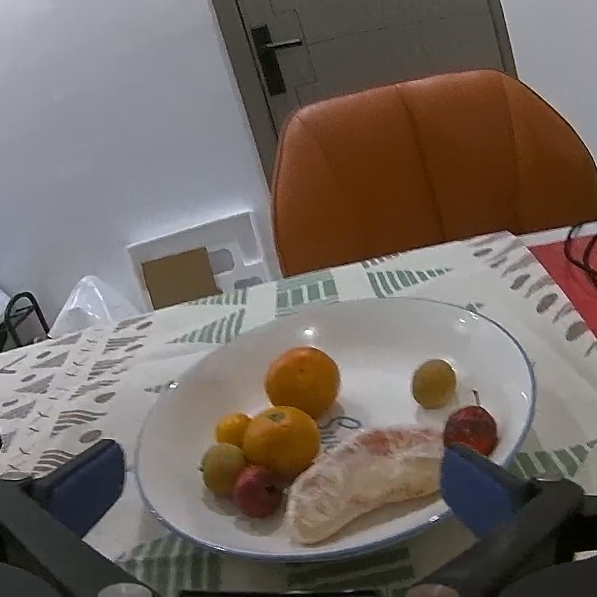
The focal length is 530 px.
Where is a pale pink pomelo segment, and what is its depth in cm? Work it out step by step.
Position in the image: (371, 481)
Edges: (285, 512), (442, 443)
Apparent size = √((442 − 285)² + (512 − 443)²) = 171 px
Actual size ≈ 7.8 cm
Depth = focal length × actual size / apparent size = 530 × 7.8 / 171 = 24.2 cm
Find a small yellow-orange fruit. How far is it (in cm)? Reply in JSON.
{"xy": [232, 428], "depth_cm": 28.1}
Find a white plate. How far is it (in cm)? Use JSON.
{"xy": [509, 349], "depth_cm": 25.0}
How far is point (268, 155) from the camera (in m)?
1.62
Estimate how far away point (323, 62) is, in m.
1.47
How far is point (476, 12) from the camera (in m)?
1.36
